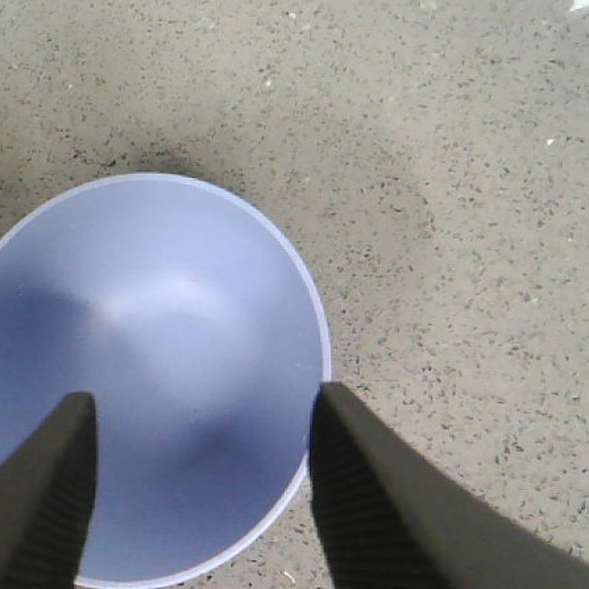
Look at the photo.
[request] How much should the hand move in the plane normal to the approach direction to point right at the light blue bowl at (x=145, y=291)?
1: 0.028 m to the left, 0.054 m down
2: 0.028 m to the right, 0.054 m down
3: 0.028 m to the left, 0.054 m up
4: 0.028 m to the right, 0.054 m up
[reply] 1: 0.028 m to the left, 0.054 m down
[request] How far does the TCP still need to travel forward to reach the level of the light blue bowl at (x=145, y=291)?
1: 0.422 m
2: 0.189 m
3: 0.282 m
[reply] 2: 0.189 m
